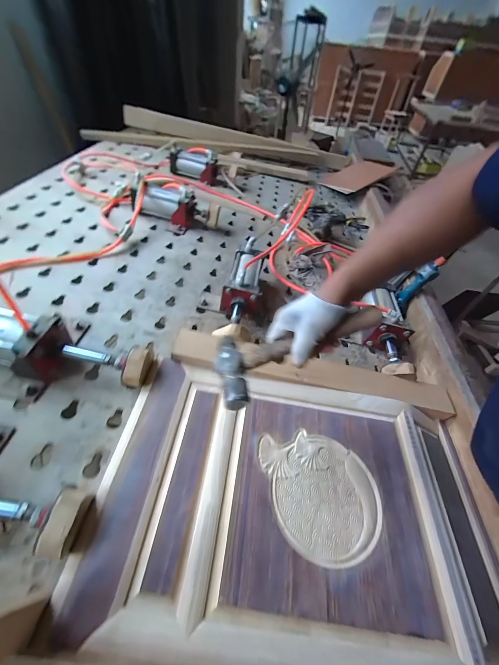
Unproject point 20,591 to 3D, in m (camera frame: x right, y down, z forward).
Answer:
(-0.319, 0.361, 0.367)

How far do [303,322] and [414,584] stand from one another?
43.1cm

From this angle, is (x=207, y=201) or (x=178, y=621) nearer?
(x=178, y=621)

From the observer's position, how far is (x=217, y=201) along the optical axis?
47.70 inches

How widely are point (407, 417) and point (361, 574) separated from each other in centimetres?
30.6

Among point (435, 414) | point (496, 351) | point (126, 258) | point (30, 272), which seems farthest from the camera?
point (496, 351)

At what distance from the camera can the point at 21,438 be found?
0.477 m

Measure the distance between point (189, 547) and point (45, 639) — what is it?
0.174m

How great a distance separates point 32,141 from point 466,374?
2340 millimetres

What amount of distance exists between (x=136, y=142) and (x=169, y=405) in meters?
1.491

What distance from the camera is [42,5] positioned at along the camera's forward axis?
110.9 cm

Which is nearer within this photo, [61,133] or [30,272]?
[30,272]

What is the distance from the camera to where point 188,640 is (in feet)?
1.081

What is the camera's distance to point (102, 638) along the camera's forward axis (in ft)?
1.046

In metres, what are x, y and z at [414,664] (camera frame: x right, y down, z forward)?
(0.211, 0.426, 0.338)

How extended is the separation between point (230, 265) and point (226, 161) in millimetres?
846

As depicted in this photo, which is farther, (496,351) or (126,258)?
(496,351)

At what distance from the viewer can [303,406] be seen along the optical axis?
0.560 metres

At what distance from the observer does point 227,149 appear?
1565 millimetres

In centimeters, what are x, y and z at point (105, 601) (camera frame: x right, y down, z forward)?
(-18.7, 35.1, 34.3)

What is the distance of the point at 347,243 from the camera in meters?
1.123

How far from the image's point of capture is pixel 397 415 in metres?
0.567

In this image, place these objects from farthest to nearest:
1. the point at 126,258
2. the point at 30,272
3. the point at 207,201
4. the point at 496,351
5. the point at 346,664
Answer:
the point at 496,351, the point at 207,201, the point at 126,258, the point at 30,272, the point at 346,664
